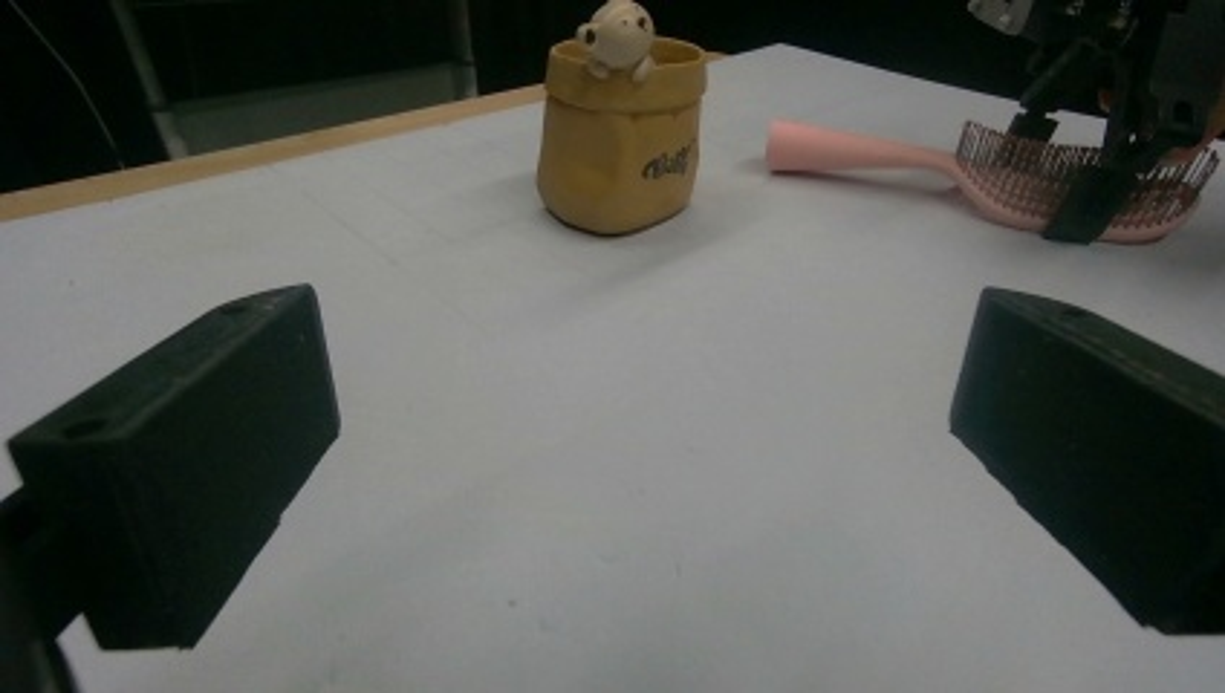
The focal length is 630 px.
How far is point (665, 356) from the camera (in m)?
0.236
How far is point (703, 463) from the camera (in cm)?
19.4
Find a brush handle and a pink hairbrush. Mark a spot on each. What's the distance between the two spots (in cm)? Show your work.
Brush handle: at (804, 148), depth: about 36.3 cm
Pink hairbrush: at (1009, 171), depth: about 34.0 cm
Difference across the image: about 10.8 cm
Depth difference = 36.3 - 34.0 = 2.3 cm
Straight-line distance = sqrt(difference across the image^2 + depth difference^2) = sqrt(10.8^2 + 2.3^2) = 11.0 cm
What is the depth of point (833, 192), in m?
0.367
